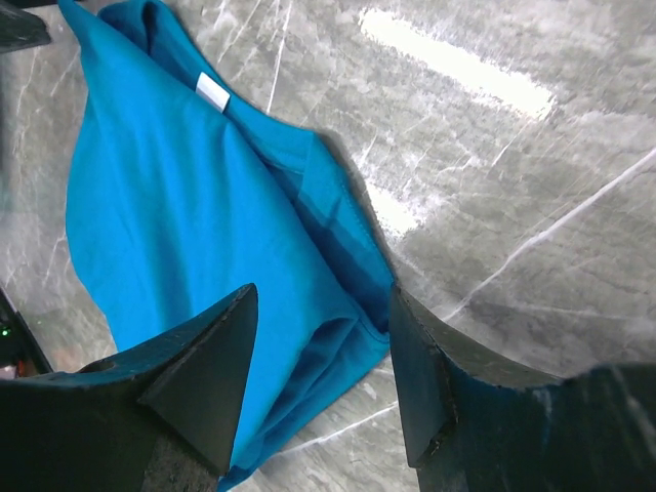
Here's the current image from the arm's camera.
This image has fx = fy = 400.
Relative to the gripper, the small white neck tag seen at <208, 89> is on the left.
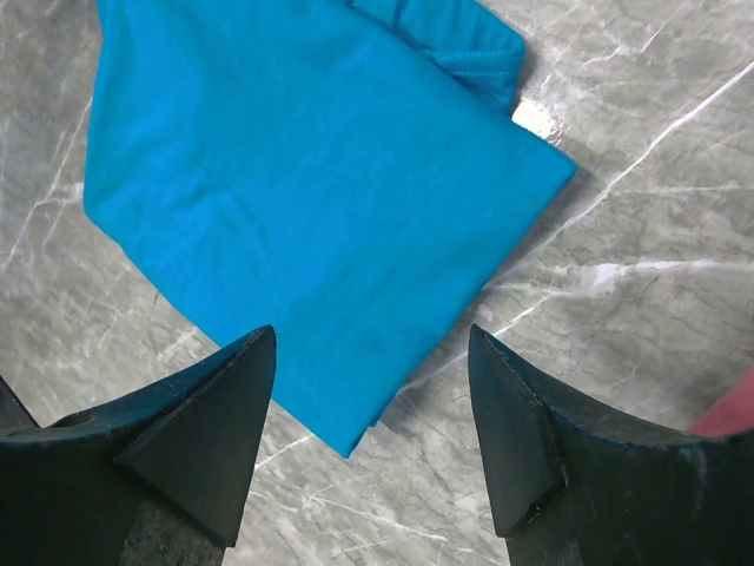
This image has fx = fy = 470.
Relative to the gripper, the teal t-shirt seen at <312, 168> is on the left.
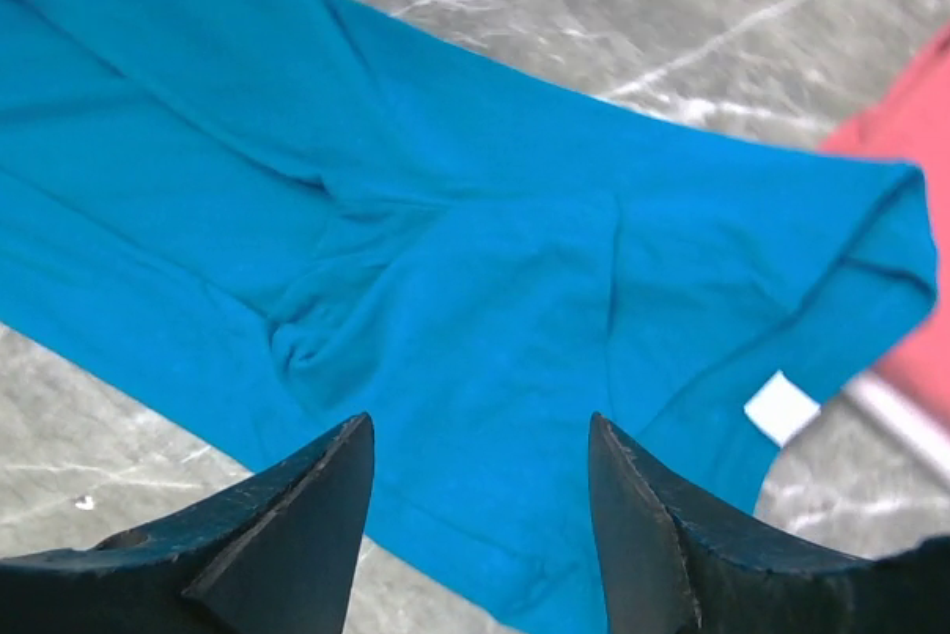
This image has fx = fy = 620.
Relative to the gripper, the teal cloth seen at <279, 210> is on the left.
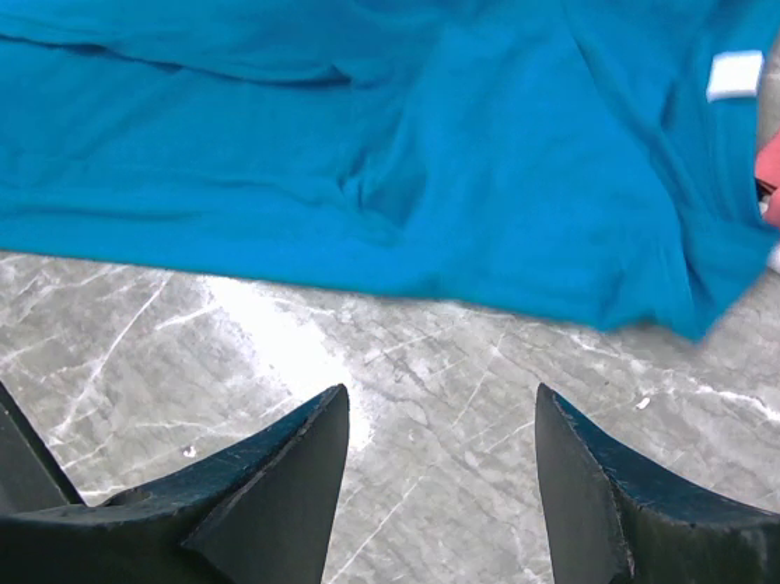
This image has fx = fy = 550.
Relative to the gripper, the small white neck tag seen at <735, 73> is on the right.
